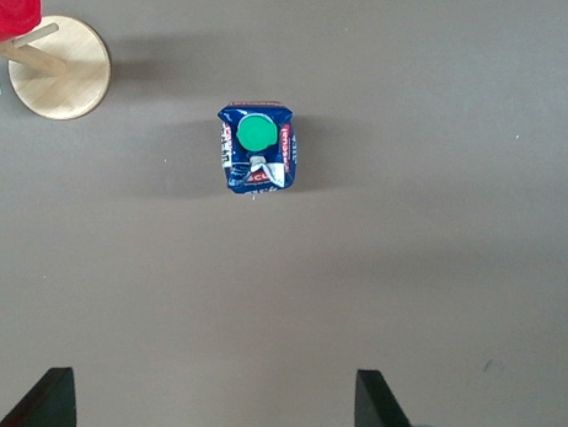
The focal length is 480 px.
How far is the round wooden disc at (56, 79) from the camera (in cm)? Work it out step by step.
True size: about 12.5 cm
Edges: (33, 111), (93, 31)
Apparent size = sqrt((93 - 33)^2 + (111 - 31)^2) = 100 px
Depth = focal length * true size / apparent size = 480 * 12.5 / 100 = 60.0 cm
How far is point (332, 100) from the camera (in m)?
0.599
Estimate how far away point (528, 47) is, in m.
0.584
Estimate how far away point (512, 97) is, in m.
0.594
